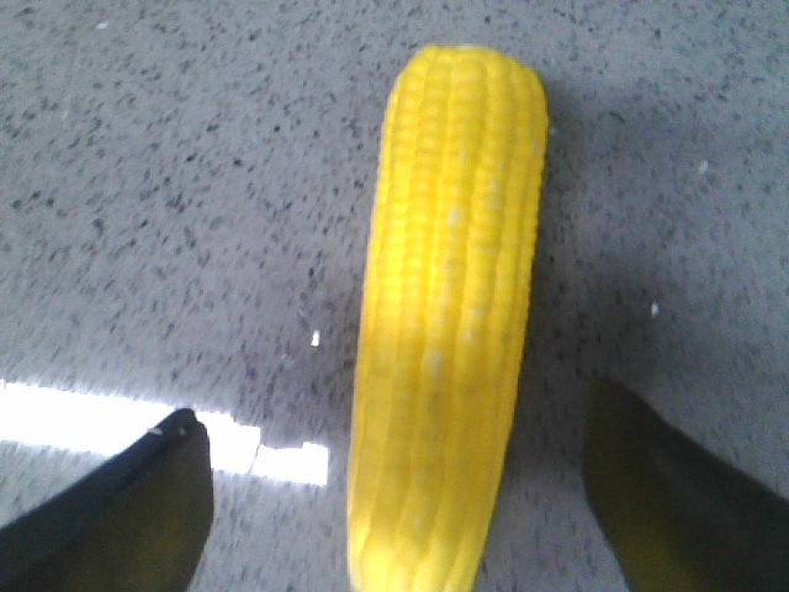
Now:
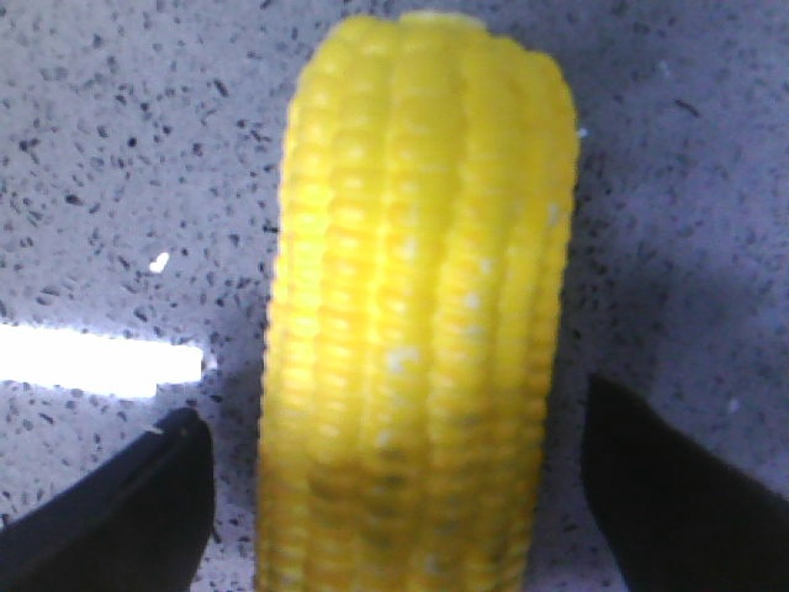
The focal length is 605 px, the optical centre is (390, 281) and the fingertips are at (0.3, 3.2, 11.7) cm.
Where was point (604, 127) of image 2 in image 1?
[566, 128]
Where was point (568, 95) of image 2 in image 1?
[541, 91]
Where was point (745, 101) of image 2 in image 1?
[652, 113]
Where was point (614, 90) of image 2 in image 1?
[572, 105]
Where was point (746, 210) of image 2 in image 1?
[656, 181]
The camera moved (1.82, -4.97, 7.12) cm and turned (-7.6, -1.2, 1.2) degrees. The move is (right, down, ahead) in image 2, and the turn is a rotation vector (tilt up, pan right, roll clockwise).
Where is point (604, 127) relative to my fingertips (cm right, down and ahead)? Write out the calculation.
Match in image 1: (566, 128)
Lens distortion: small
With the camera's turn undone = (566, 128) rotated by (7.6, 1.2, -1.2) degrees = (584, 34)
Disparity in y = 34 - 127 = -93 px
Pixels from centre = 34 - 281 = -247 px
Depth = (focal length · move down - pixels from centre · move ahead) / disparity = (605 · (-4.97) - (-247) · 7.12) / (-93) = (-3006.85 - (-1758.64)) / (-93) = -1248.21 / (-93) = 13.4 cm
Right of the camera = (x - centre x) · depth / focal length = (604 - 390) · 13.4 / 605 = 4.7 cm
Down from the camera = (y - centre y) · depth / focal length = (127 - 281) · 13.4 / 605 = -3.4 cm
From the fingertips = (right, down, depth) - fingertips = (4.7, -3.4, 13.4) - (0.3, 3.2, 11.7) = (4.4, -6.6, 1.7) cm
Between the fingers? no
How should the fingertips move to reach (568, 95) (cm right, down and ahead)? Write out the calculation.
Match in image 1: (541, 91)
Lens distortion: small
With the camera's turn undone = (541, 91) rotated by (7.6, 1.2, -1.2) degrees = (558, -6)
Disparity in y = -6 - 95 = -101 px
Pixels from centre = -6 - 281 = -287 px
Depth = (focal length · move down - pixels from centre · move ahead) / disparity = (605 · (-4.97) - (-287) · 7.12) / (-101) = (-3006.85 - (-2043.44)) / (-101) = -963.41 / (-101) = 9.5 cm
Right of the camera = (x - centre x) · depth / focal length = (568 - 390) · 9.5 / 605 = 2.8 cm
Down from the camera = (y - centre y) · depth / focal length = (95 - 281) · 9.5 / 605 = -2.9 cm
From the fingertips = (right, down, depth) - fingertips = (2.8, -2.9, 9.5) - (0.3, 3.2, 11.7) = (2.5, -6.1, -2.2) cm
Between the fingers? no
